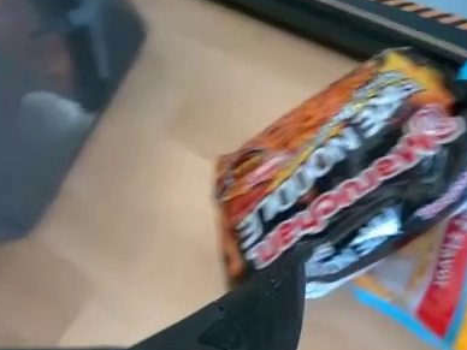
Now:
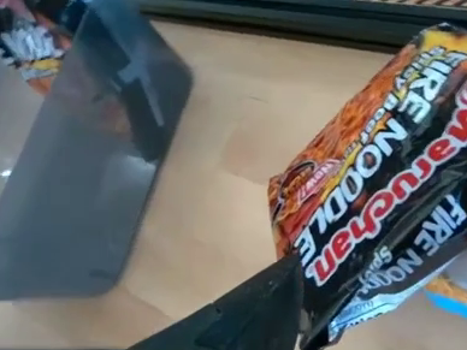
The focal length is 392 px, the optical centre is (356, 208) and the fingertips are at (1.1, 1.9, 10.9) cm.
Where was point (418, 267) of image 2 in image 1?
[350, 264]
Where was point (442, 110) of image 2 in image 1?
[391, 132]
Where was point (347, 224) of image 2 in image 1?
[293, 216]
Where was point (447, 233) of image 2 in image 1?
[380, 239]
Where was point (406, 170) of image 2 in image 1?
[354, 178]
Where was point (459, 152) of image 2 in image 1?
[401, 172]
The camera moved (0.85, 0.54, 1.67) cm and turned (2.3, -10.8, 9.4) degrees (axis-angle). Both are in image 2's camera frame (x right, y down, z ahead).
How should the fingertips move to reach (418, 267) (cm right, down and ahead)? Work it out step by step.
In image 1: (350, 264)
Lens distortion: small
Corrected for the turn = (350, 264) rotated by (-2.3, 10.8, -9.4) degrees = (435, 275)
Disparity in x = 435 − 418 = 17 px
Pixels from centre = 435 − 356 = 79 px
Depth = (focal length × move right − pixels from centre × move ahead) ÷ disparity = (392 × 0.85 − 79 × 1.67) ÷ 17 = (333.2 − 131.93) ÷ 17 = 201.27 ÷ 17 = 11.8 cm
Right of the camera = (x − centre x) × depth ÷ focal length = (418 − 356) × 11.8 ÷ 392 = 1.9 cm
Down from the camera = (y − centre y) × depth ÷ focal length = (267 − 208) × 11.8 ÷ 392 = 1.8 cm
From the fingertips = (right, down, depth) − fingertips = (1.9, 1.8, 11.8) − (1.1, 1.9, 10.9) = (0.8, -0.1, 0.9) cm
Would closing now pinch that exact spot? maybe
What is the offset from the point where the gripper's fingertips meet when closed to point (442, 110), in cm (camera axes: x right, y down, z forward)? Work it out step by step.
In image 1: (391, 132)
Lens distortion: small
Corrected for the turn = (391, 132) rotated by (-2.3, 10.8, -9.4) degrees = (455, 135)
Disparity in y = 135 − 110 = 25 px
Pixels from centre = 135 − 208 = -73 px
Depth = (focal length × move down − pixels from centre × move ahead) ÷ disparity = (392 × 0.54 − (-73) × 1.67) ÷ 25 = (211.68 − (-121.91)) ÷ 25 = 333.59 ÷ 25 = 13.3 cm
Right of the camera = (x − centre x) × depth ÷ focal length = (442 − 356) × 13.3 ÷ 392 = 2.9 cm
Down from the camera = (y − centre y) × depth ÷ focal length = (110 − 208) × 13.3 ÷ 392 = -3.3 cm
From the fingertips = (right, down, depth) − fingertips = (2.9, -3.3, 13.3) − (1.1, 1.9, 10.9) = (1.8, -5.2, 2.4) cm
Would closing now pinch that exact spot? no
